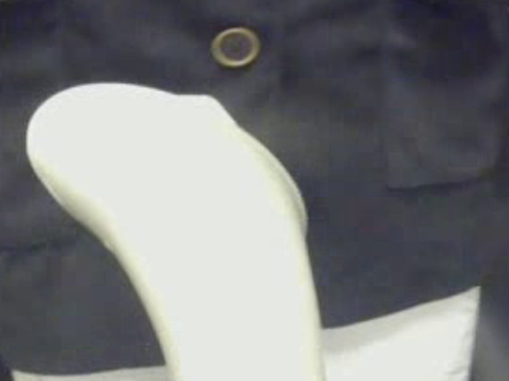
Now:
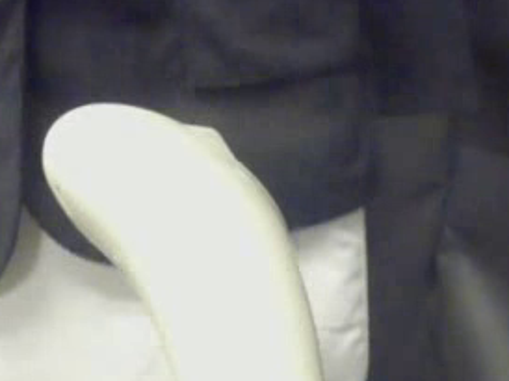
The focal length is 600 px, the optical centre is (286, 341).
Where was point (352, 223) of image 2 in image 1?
[472, 294]
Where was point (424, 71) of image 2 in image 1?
out of view
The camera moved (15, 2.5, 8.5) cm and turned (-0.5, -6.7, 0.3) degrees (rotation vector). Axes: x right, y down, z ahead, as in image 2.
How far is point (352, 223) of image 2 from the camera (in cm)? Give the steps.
Same point in image 1: (472, 294)
Lens distortion: too large to triangulate
Estimated depth: about 33.2 cm
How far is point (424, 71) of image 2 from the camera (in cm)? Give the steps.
Same point in image 1: out of view, so can't triangulate
Estimated depth: about 32.3 cm
